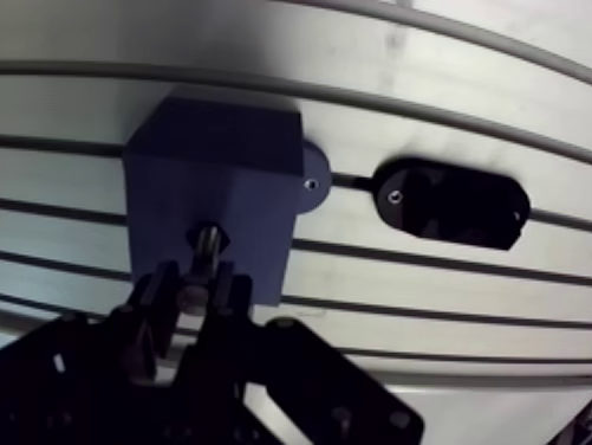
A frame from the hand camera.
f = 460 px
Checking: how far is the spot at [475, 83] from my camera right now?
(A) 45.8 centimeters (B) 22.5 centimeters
B

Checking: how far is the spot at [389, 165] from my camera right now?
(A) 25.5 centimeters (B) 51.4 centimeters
A

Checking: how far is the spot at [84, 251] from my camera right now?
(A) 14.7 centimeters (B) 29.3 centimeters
B

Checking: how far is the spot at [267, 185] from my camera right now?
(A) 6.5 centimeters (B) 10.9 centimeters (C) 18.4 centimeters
C

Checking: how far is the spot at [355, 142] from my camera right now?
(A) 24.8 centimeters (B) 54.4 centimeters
A

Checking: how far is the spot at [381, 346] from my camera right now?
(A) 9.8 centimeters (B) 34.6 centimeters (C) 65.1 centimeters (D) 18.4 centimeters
B

